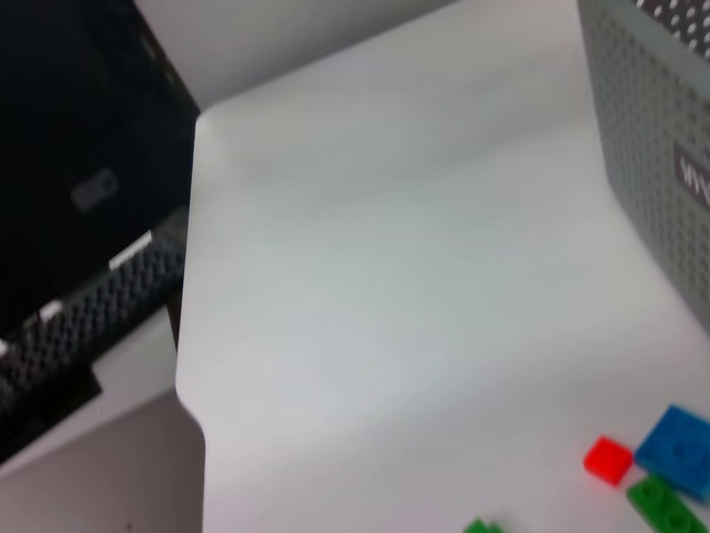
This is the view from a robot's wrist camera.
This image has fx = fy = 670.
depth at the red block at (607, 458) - 11.9 inches
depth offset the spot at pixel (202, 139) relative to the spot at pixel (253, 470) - 12.0 inches
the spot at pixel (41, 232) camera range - 29.1 inches
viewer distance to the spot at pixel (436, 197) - 18.9 inches
